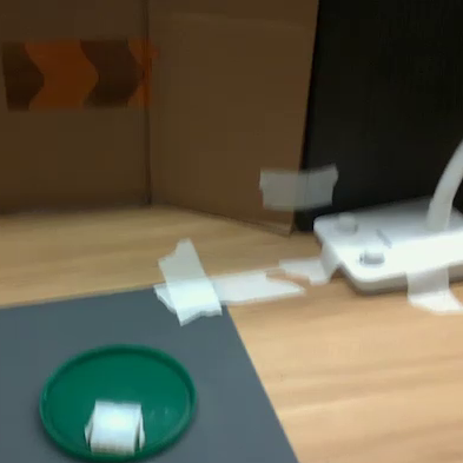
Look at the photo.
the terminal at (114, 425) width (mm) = 31
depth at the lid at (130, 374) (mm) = 425
